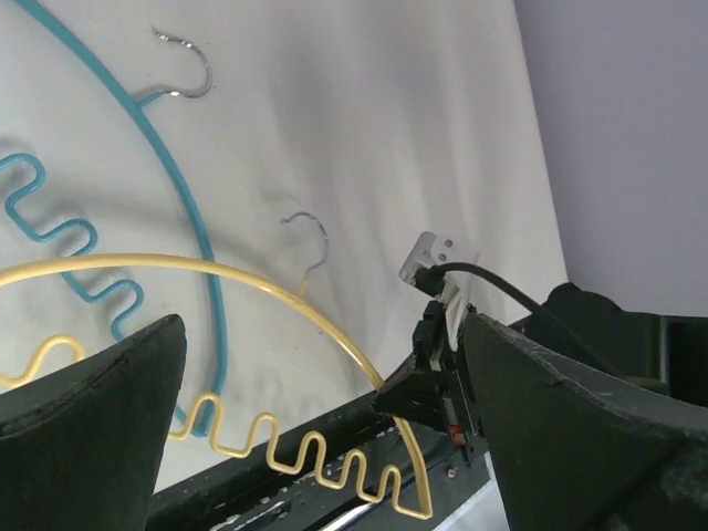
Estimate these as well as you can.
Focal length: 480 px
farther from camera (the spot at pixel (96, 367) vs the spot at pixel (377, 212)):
the spot at pixel (377, 212)
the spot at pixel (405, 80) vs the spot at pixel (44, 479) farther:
the spot at pixel (405, 80)
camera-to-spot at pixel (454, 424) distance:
36.5 cm
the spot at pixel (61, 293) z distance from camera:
28.7 cm
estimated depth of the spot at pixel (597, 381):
9.4 cm
